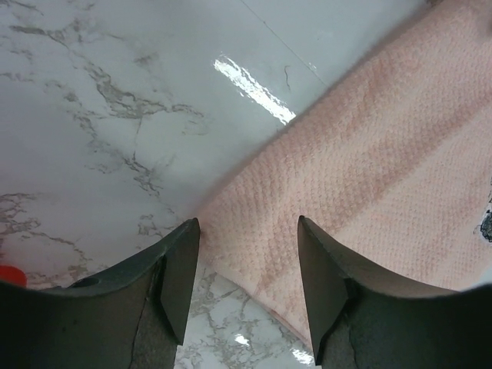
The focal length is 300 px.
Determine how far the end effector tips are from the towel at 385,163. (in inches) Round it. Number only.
4
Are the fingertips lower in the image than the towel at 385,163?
yes
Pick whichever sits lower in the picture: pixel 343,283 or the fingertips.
pixel 343,283
